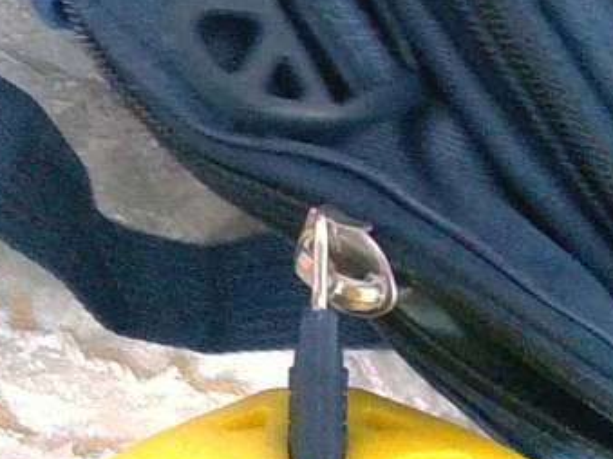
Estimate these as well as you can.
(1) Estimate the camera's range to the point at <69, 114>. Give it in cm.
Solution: 13.6 cm.
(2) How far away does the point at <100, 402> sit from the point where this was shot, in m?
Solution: 0.138 m.
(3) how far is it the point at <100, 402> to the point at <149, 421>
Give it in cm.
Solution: 1.0 cm.
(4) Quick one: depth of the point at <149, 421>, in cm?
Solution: 14.1 cm.
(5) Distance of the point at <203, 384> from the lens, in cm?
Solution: 14.4 cm.
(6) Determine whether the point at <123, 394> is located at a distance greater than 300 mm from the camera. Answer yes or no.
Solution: No.
